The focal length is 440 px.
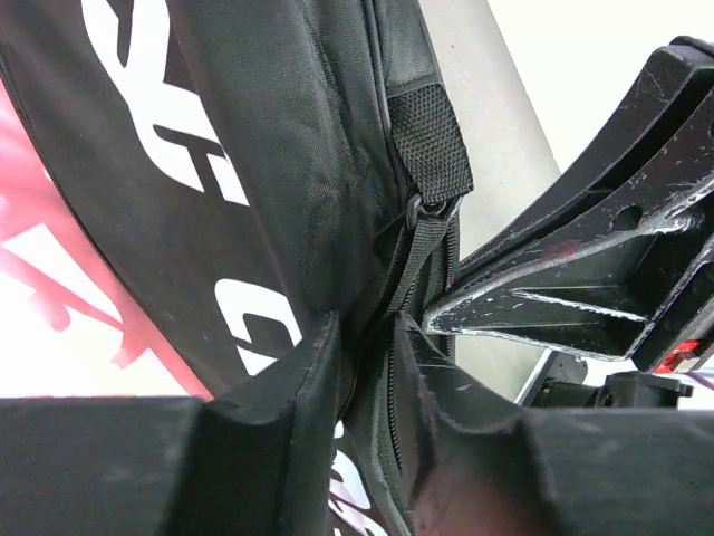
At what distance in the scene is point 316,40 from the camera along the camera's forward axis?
0.428 ft

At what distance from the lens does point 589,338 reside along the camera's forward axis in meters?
0.174

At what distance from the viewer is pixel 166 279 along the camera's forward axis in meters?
0.231

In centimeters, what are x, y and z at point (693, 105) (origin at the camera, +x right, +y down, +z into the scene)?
(9.8, -4.8, 12.8)

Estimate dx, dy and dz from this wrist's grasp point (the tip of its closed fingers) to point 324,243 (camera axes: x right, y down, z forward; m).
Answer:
(-0.015, -0.028, 0.007)

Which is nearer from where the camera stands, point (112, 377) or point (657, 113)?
point (657, 113)

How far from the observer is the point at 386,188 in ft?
0.470

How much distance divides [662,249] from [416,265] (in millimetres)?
83

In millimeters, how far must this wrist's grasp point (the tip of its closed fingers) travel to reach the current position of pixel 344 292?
17

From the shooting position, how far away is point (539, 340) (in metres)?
0.176

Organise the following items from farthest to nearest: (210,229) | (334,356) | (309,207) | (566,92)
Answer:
(566,92) > (210,229) > (309,207) > (334,356)

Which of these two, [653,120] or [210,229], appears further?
[210,229]

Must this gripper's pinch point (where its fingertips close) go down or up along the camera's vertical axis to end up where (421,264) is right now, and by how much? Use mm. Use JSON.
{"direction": "up", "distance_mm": 21}

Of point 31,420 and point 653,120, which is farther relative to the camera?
point 653,120

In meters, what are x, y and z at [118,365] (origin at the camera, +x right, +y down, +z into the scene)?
(-0.138, 0.055, 0.244)

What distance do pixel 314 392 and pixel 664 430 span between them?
6.4 centimetres

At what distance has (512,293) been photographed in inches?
6.39

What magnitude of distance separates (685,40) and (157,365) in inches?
11.31

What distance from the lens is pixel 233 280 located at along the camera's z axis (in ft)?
0.665

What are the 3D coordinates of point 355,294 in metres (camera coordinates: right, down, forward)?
(-0.003, 0.009, 0.159)

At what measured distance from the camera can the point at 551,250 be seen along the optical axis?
0.148 meters

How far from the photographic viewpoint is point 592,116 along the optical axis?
0.573 m

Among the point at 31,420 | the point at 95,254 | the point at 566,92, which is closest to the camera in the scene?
the point at 31,420

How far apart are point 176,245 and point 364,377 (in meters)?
0.120

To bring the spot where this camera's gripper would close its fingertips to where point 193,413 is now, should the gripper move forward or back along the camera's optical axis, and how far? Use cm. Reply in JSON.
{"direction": "back", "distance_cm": 11.5}

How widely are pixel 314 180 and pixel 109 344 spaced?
0.175 m

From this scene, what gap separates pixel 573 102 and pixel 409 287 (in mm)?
554
